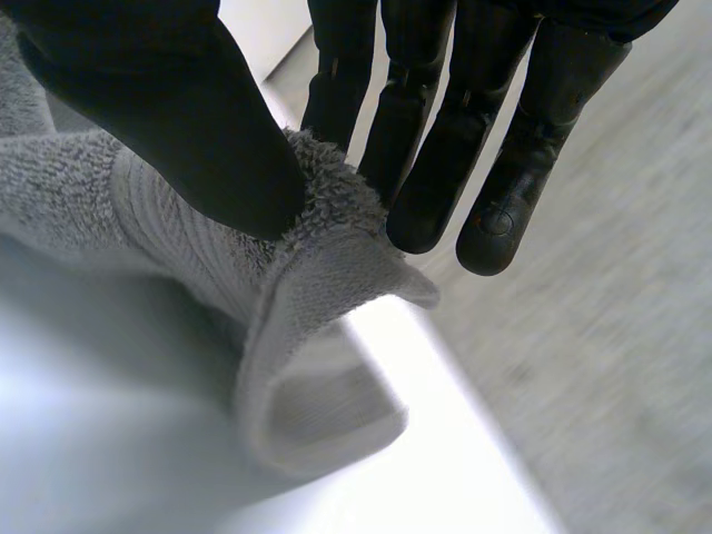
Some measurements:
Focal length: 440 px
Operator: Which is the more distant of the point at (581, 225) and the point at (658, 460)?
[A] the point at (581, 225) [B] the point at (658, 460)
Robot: A
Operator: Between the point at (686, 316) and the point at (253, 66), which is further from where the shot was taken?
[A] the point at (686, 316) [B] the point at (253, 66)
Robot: B
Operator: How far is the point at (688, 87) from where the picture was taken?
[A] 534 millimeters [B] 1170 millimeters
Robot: A
